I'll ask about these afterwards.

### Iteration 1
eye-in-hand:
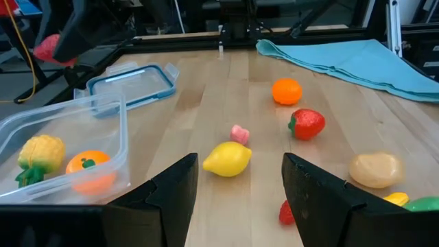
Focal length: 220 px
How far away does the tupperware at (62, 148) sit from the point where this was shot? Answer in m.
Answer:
About 0.315 m

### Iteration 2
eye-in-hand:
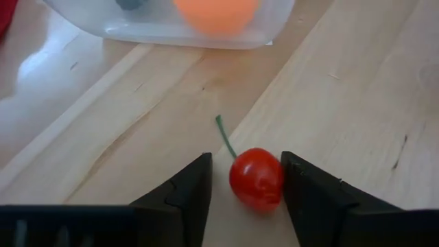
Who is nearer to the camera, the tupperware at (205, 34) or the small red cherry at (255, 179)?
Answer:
The small red cherry
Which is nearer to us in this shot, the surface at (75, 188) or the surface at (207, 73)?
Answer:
The surface at (75, 188)
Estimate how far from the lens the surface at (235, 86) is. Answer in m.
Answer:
About 0.129 m
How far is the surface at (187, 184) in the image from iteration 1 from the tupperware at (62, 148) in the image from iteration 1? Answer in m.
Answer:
About 0.316 m
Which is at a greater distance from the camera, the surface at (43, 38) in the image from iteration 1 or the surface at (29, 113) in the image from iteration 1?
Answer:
The surface at (29, 113) in the image from iteration 1

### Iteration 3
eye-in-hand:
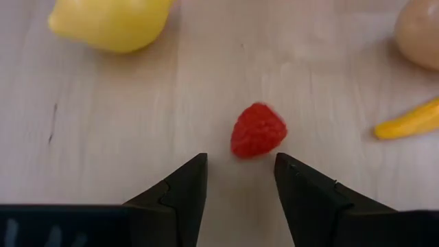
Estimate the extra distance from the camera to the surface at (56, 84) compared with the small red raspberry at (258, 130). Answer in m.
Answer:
About 0.026 m
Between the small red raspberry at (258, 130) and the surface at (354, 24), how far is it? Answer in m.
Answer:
About 0.095 m
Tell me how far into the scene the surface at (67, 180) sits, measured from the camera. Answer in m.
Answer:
About 0.110 m
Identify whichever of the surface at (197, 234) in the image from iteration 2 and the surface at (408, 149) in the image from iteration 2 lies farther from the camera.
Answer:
The surface at (408, 149) in the image from iteration 2

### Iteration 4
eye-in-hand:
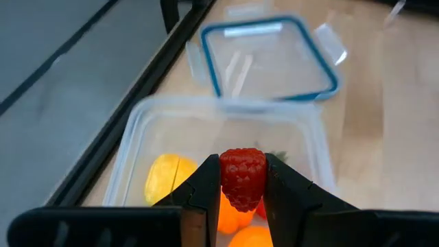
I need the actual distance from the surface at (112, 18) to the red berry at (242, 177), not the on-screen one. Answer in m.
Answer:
About 2.009 m
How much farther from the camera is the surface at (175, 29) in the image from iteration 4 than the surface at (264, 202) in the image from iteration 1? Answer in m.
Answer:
0.076 m
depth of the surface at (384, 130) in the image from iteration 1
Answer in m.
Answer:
About 0.333 m
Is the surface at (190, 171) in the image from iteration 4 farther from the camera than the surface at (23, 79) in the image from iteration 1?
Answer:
No
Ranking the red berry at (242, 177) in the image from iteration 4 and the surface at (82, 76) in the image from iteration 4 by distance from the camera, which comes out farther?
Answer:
The surface at (82, 76) in the image from iteration 4
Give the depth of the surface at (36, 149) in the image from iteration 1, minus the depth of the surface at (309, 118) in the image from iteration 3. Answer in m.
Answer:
0.175 m
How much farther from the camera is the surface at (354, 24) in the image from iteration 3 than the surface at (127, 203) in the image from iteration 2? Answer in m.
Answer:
0.026 m
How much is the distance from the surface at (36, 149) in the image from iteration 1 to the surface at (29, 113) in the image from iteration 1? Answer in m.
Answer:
About 0.066 m
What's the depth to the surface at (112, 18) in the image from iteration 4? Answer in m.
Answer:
About 1.701 m
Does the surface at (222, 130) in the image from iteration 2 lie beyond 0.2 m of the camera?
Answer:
No
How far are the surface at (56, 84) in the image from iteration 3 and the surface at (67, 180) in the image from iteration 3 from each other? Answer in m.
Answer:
About 0.055 m
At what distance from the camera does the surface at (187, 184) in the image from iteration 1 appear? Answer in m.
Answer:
About 0.084 m
